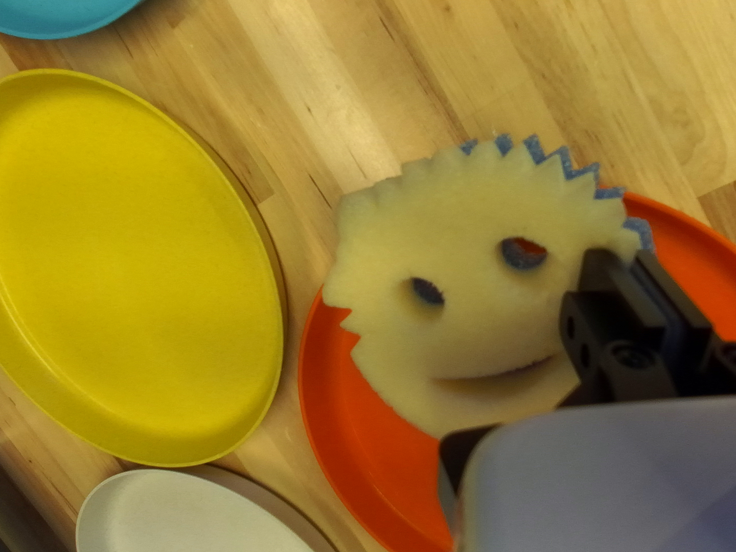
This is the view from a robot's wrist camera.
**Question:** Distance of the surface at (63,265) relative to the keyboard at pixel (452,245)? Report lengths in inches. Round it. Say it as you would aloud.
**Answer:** Keyboard not found

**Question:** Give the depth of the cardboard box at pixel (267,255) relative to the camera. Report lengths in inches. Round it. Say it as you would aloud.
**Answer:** No cardboard box in view

